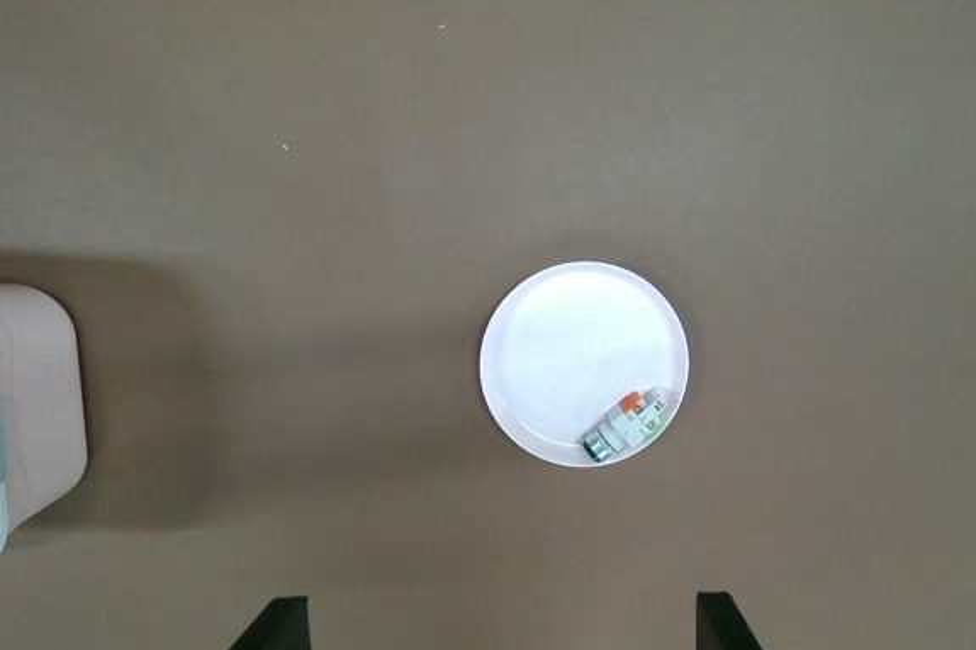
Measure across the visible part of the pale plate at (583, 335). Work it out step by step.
Physical span ≈ 18.5 cm
Edge pixels: (492, 415), (669, 304)
Apparent span = √((669 − 492)² + (415 − 304)²) = 209 px
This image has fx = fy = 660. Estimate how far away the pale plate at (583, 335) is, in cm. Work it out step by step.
Depth = focal length × physical span / apparent span = 660 × 18.5 / 209 = 58.4 cm
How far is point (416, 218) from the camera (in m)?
0.573
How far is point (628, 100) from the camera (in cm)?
55.6
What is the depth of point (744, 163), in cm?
56.6
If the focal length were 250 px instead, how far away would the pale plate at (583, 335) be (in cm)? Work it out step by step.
Depth = focal length × physical span / apparent span = 250 × 18.5 / 209 = 22.1 cm
